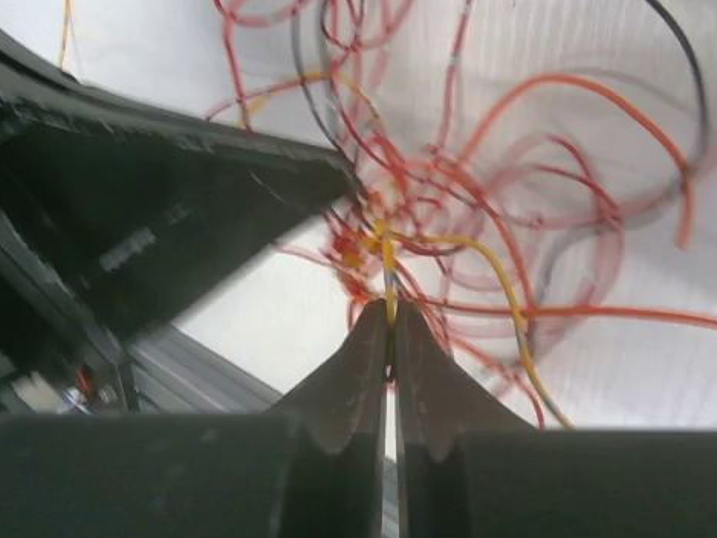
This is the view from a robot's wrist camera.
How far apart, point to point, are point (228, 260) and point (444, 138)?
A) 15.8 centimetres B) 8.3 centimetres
B
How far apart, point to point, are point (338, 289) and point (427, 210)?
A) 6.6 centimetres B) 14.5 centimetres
A
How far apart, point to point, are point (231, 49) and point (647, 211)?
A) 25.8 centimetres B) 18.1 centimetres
B
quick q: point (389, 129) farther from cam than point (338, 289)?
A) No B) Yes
A
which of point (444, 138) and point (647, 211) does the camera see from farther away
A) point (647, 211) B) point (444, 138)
B
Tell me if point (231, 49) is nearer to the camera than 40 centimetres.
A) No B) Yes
B
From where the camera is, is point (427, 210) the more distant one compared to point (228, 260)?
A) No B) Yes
B
